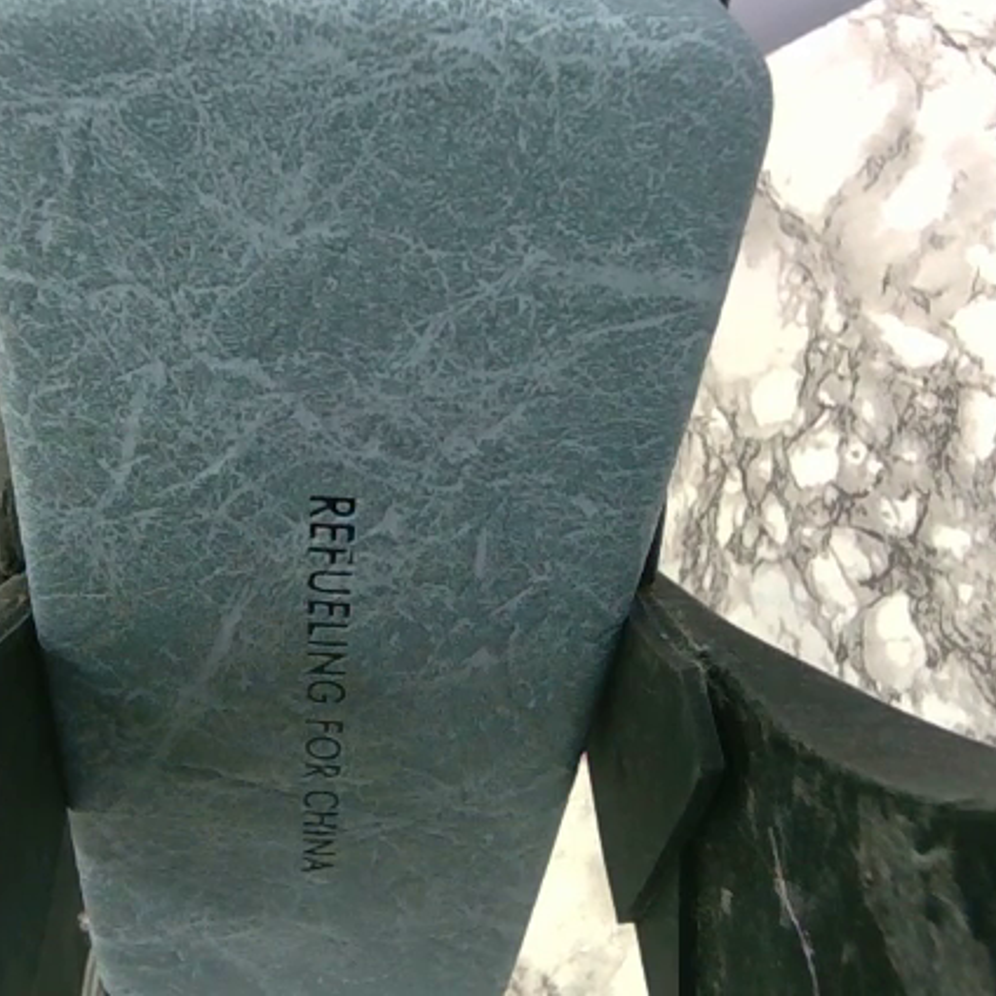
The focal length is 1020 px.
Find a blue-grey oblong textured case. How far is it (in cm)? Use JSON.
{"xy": [367, 144], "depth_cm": 8.0}
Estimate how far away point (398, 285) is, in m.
0.087
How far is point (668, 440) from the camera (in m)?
0.096
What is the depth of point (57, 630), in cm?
11.1
